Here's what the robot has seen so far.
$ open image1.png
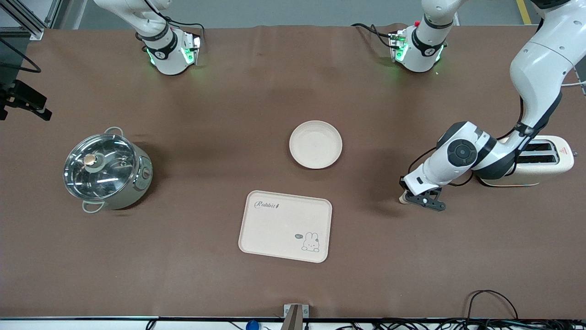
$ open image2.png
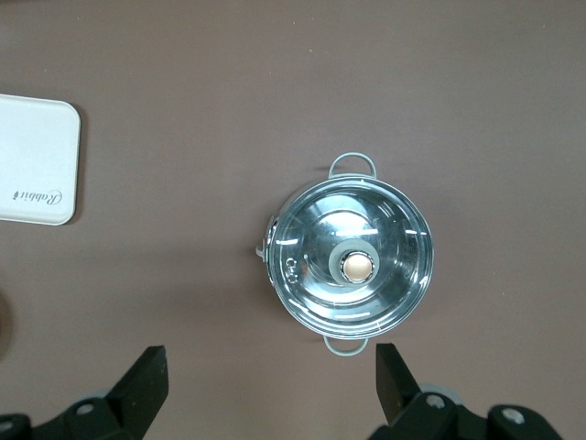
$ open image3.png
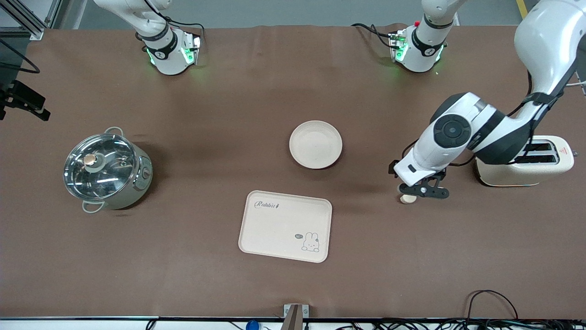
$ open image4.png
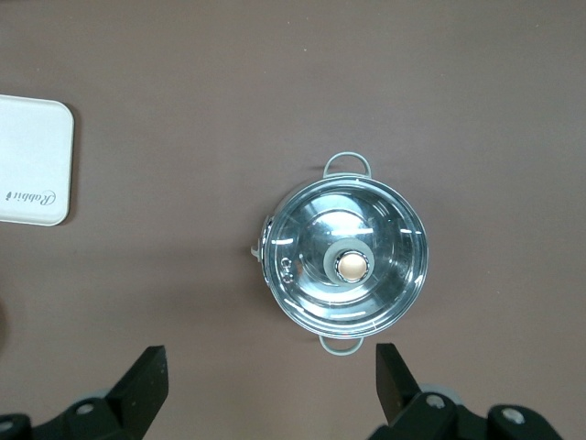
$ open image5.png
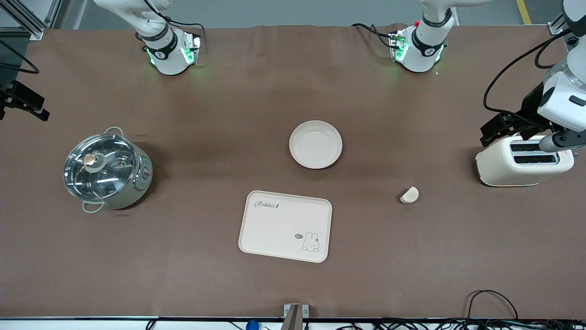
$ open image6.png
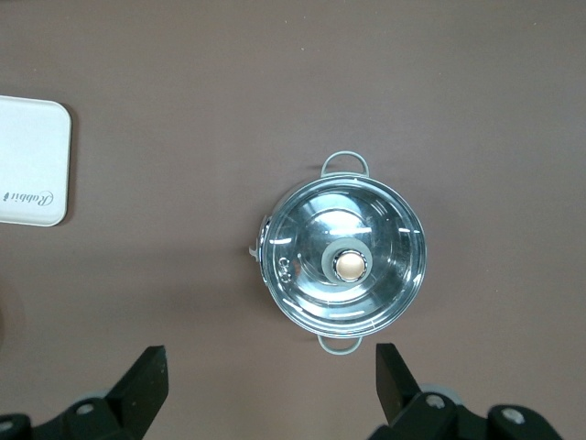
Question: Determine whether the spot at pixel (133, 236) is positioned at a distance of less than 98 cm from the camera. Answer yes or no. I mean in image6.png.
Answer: yes

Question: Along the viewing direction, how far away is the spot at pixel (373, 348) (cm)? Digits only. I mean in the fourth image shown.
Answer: 66.4

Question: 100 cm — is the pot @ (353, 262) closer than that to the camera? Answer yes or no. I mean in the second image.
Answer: yes

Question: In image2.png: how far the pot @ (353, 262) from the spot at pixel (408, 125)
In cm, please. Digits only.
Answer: 30.5

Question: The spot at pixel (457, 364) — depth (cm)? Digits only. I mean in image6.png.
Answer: 67.0

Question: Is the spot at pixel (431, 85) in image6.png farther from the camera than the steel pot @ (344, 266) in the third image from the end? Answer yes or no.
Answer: yes

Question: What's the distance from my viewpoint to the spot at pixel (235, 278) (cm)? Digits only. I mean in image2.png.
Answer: 65.1

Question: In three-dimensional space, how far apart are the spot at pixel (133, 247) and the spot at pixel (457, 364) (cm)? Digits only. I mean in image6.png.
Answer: 64.5

